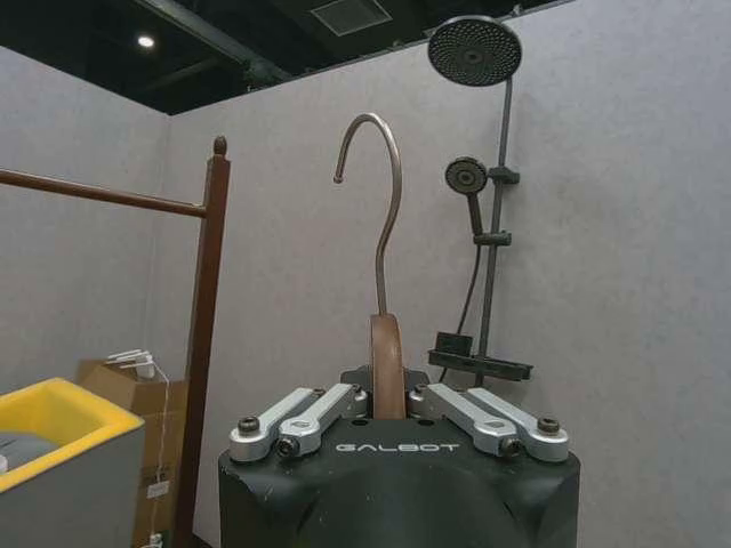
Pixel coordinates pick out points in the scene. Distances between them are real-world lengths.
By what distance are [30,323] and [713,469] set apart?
2532 millimetres

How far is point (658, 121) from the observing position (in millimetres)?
1136

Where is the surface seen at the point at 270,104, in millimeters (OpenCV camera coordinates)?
(-418, -801, 2062)

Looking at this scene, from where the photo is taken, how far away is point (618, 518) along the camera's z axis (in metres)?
1.109

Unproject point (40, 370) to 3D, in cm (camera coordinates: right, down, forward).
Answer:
(-148.3, 43.1, 205.7)

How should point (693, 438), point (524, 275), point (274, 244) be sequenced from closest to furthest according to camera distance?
point (693, 438)
point (524, 275)
point (274, 244)

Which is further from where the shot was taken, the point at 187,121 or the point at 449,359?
the point at 187,121

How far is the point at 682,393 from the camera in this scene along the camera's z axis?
105.5cm

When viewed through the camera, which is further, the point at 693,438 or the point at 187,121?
the point at 187,121

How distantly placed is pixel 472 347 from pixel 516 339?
134 mm

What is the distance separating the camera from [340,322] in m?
1.693

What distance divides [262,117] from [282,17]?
2.585 m

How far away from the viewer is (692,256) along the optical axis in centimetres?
106.9

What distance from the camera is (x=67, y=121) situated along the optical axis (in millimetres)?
2074

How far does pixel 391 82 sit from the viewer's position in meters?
1.658

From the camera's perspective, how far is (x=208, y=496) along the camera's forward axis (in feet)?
6.735

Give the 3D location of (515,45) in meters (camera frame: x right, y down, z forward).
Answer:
(0.352, -0.529, 1.010)

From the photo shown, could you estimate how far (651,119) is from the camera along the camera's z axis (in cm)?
114.7

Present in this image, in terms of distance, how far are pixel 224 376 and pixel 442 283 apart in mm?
1182

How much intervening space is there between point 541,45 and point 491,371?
98.0 centimetres

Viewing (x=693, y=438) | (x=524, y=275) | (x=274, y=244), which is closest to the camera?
(x=693, y=438)

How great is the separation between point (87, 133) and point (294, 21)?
2696 mm
